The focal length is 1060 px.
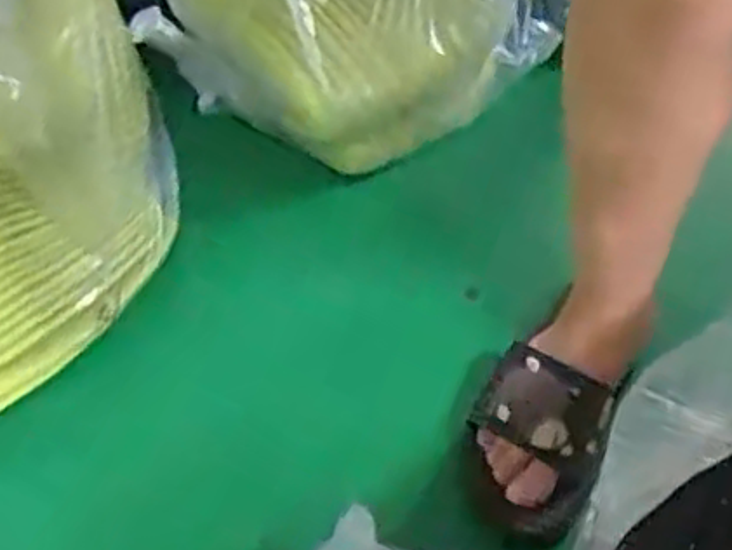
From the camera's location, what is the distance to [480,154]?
1.017 metres

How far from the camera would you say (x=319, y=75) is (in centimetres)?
80.6

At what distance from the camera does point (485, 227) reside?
101.2 centimetres

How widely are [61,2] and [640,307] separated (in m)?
0.455

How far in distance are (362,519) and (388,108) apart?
0.347 m

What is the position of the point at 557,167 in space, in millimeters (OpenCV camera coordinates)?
(189, -105, 1014)

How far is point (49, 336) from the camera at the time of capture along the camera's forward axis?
78.3 centimetres

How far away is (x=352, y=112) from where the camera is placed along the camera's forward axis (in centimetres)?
82.6

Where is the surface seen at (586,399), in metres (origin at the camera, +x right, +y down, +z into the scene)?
(0.152, 0.084, 0.712)

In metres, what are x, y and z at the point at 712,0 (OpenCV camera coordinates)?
(0.169, -0.133, 0.493)

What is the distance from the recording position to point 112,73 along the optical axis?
0.800 metres

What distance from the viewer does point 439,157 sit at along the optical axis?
1.012 meters

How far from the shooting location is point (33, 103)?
0.704m

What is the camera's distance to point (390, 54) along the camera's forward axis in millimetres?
820
